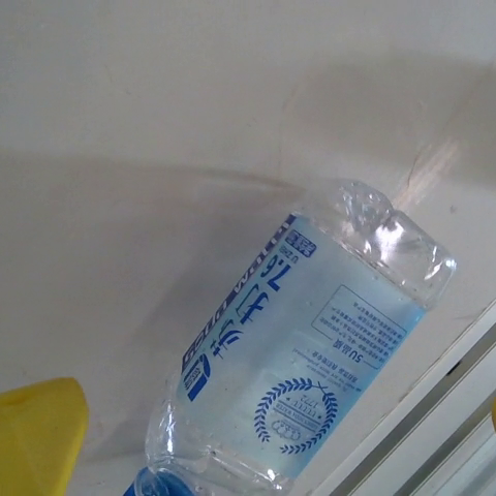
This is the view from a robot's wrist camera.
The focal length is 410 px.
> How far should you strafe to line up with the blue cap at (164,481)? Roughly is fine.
4cm to the left or so.
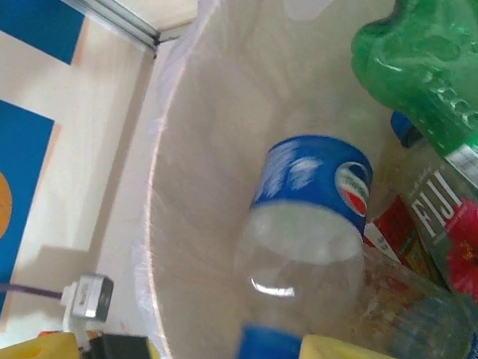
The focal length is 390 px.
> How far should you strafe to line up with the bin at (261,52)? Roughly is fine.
4cm to the right or so.
